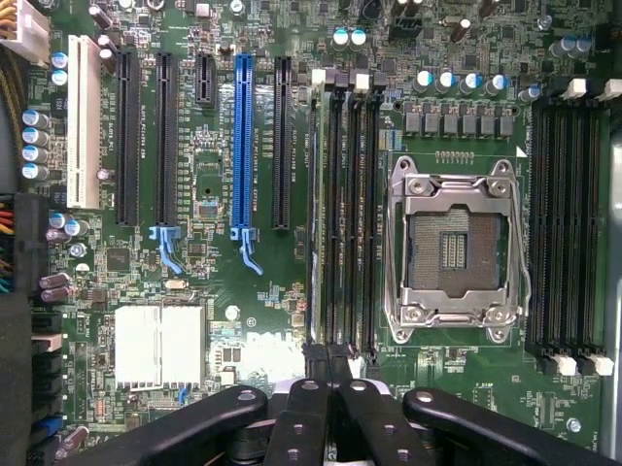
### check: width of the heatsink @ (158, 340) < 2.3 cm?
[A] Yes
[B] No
B

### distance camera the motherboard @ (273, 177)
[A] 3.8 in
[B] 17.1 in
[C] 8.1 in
C

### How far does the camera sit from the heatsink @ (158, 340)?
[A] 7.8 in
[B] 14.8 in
A

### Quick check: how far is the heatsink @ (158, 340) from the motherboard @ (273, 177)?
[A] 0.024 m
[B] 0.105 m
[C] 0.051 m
B

